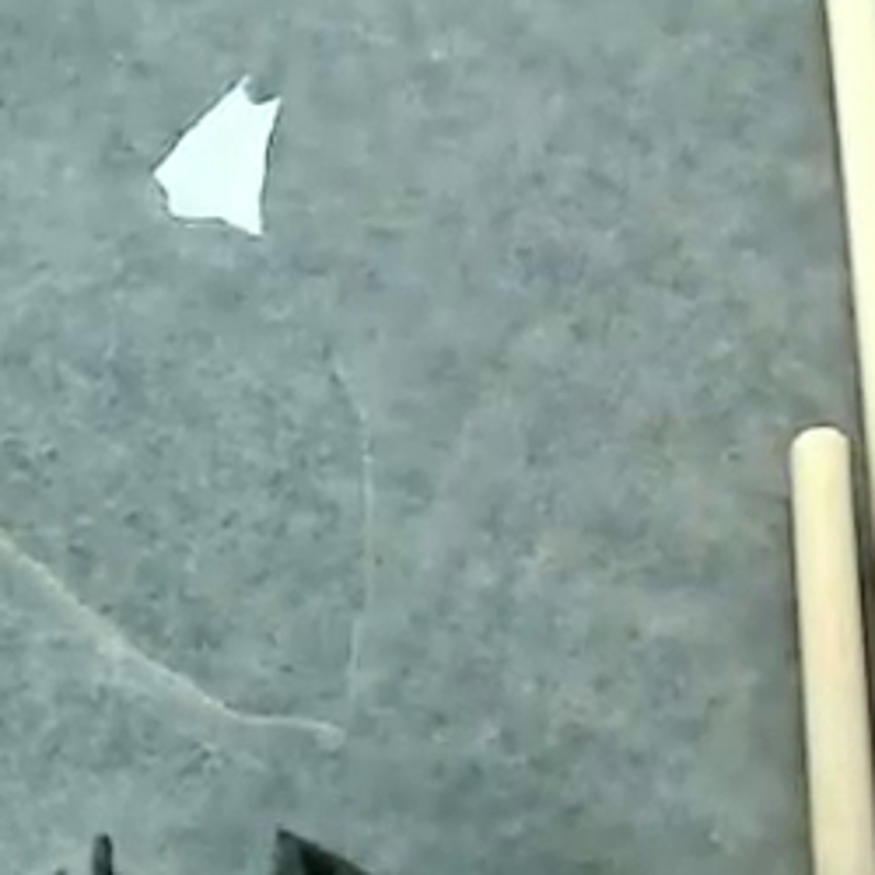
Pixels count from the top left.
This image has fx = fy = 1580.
true width of the small paper scrap at (218, 152) (mm) = 11
the small paper scrap at (218, 152) z-depth (mm) = 179
